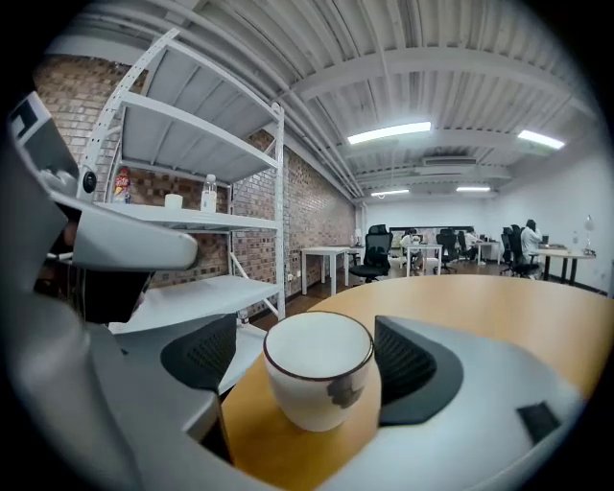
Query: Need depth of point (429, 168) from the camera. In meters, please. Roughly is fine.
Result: ~2.56 m.
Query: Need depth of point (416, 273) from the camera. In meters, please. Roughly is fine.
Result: ~3.01 m.
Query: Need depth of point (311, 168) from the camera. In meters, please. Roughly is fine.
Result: ~2.60 m.
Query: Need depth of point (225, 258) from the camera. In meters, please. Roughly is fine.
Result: ~1.24 m.
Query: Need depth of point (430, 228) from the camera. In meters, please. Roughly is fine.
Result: ~3.82 m.
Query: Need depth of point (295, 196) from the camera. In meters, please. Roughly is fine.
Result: ~2.14 m.
